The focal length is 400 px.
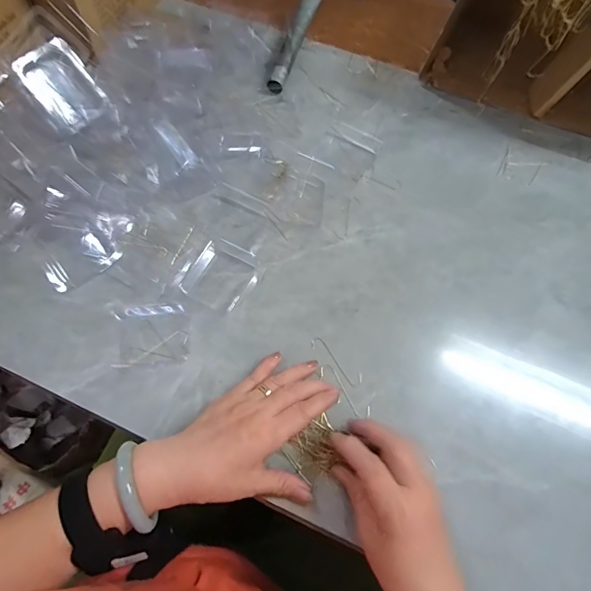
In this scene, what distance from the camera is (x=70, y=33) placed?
1.643 feet

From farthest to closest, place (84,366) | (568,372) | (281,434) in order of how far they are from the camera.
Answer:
(568,372) → (84,366) → (281,434)

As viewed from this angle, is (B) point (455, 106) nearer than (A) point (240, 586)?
No

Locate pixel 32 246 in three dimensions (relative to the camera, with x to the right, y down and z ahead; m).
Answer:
(-0.288, -0.054, 0.422)

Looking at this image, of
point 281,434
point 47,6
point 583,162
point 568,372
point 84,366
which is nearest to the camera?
point 281,434

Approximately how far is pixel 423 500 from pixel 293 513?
0.372ft

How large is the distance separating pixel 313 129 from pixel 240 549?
1.824 ft

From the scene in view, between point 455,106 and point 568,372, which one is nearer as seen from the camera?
point 568,372

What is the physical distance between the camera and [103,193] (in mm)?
437

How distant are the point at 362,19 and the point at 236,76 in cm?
28.9

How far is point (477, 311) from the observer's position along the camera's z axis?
438 mm

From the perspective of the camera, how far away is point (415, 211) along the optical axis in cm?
48.7

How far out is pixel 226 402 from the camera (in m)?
0.346

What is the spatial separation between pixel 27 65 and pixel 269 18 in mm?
365

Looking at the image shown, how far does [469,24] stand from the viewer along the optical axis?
576mm

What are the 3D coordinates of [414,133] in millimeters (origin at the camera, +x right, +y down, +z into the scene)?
(160, -220, 540)

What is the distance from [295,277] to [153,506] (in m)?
0.249

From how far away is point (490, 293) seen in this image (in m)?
0.449

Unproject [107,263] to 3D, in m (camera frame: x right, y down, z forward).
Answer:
(-0.202, -0.035, 0.416)

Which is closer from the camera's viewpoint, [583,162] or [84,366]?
[84,366]

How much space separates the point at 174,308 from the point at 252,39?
42.4cm

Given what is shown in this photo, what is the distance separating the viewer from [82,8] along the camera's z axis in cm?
49.0

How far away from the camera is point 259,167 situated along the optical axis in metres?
0.492
